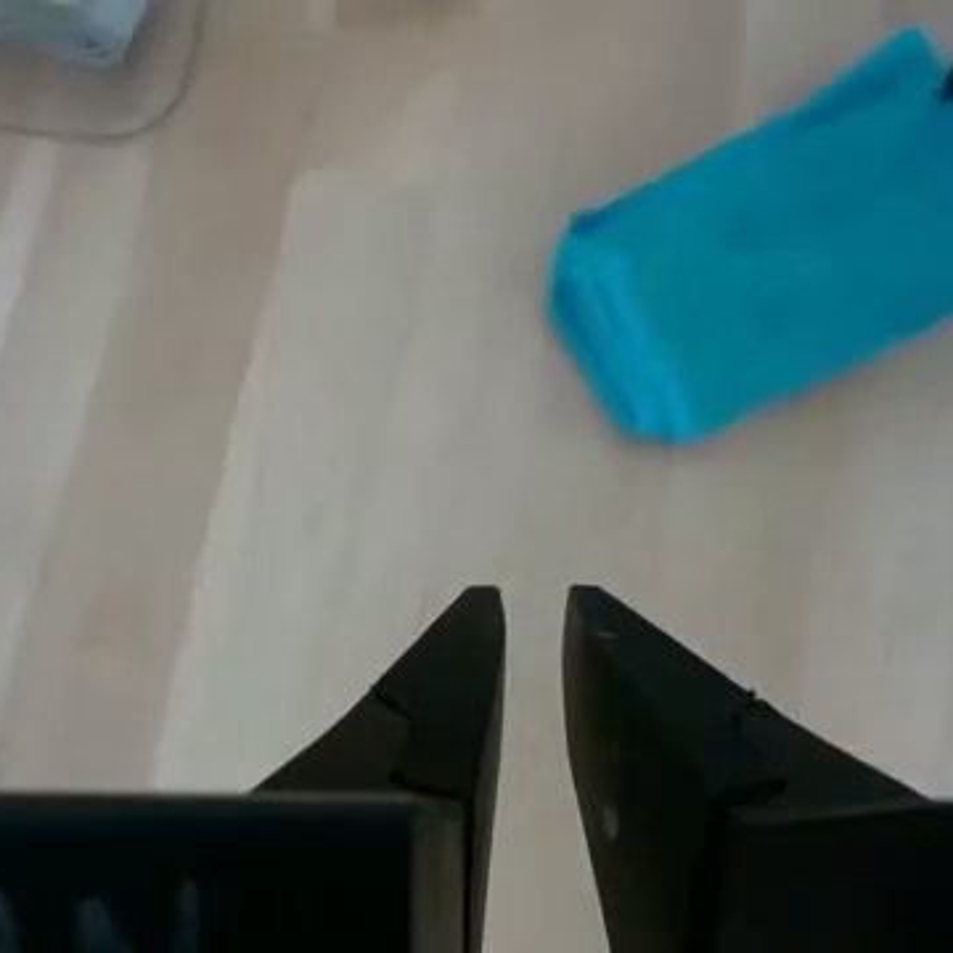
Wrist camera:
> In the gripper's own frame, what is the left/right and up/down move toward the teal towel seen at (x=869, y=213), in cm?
right 11.8 centimeters; up 4.5 centimeters
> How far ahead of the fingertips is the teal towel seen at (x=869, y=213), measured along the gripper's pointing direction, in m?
0.183 meters
